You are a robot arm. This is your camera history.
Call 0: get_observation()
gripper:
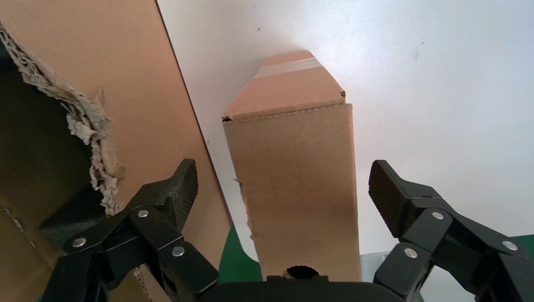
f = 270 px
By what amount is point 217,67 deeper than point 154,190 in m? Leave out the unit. 0.220
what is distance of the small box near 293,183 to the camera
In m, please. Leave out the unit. 0.120
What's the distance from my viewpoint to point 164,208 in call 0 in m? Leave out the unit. 0.115
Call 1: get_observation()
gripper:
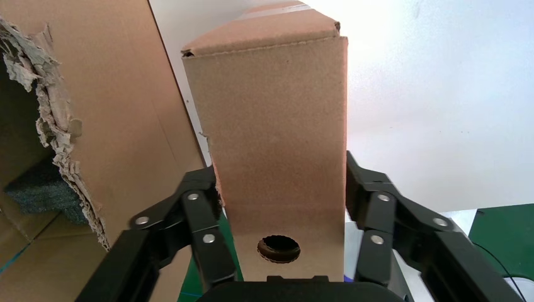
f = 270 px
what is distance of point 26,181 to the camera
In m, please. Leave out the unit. 0.395
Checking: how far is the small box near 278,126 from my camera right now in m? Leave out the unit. 0.103
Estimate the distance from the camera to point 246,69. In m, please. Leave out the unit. 0.093
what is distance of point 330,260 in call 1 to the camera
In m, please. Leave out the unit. 0.139
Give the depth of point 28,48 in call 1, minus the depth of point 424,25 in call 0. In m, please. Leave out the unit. -0.158
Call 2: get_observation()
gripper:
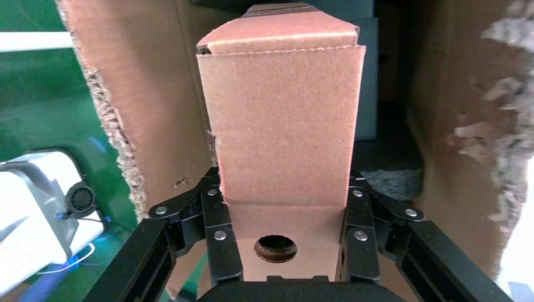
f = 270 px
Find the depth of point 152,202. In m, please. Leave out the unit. 0.289
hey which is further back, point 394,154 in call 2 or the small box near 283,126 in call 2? point 394,154 in call 2
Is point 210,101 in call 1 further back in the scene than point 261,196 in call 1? No.
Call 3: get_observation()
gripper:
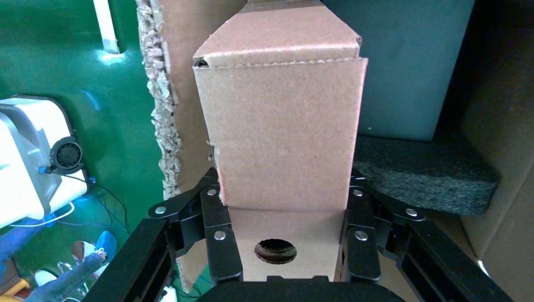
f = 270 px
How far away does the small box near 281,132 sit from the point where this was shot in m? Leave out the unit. 0.102
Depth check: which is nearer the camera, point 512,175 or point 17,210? point 512,175
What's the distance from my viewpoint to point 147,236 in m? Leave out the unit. 0.100
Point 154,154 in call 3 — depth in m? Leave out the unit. 1.382
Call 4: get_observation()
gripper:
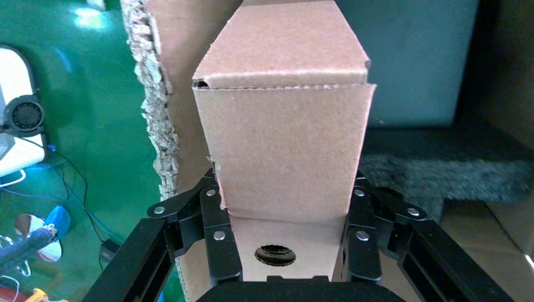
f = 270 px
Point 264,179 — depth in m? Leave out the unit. 0.113
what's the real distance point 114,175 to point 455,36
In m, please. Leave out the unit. 1.541
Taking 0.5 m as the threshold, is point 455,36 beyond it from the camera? No.
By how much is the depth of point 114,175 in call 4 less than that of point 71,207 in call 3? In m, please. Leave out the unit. 0.419
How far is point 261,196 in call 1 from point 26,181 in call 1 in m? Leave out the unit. 0.443
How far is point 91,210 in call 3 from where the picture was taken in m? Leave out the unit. 1.827
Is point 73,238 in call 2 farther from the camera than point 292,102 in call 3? Yes.
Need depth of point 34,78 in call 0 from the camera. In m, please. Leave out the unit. 0.149
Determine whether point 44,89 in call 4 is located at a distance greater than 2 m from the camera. No.
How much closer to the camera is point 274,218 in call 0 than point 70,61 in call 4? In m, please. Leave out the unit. 1.065
